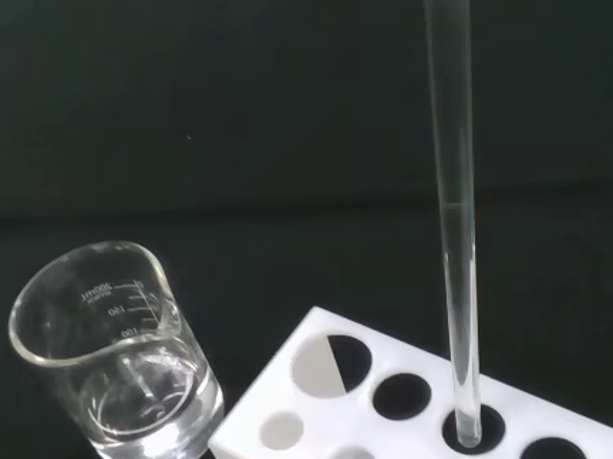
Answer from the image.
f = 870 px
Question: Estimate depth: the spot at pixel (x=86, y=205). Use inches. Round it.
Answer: Approximately 23 inches.

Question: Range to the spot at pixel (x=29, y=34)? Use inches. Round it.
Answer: Approximately 29 inches.

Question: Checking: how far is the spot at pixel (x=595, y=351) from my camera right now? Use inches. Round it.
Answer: Approximately 16 inches.

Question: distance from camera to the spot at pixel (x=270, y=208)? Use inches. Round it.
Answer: Approximately 21 inches.

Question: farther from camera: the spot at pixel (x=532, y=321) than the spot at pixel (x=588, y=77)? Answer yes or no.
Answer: No.

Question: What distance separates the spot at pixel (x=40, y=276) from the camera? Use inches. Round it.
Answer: Approximately 15 inches.

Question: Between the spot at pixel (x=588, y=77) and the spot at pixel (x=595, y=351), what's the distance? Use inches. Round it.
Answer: Approximately 8 inches.

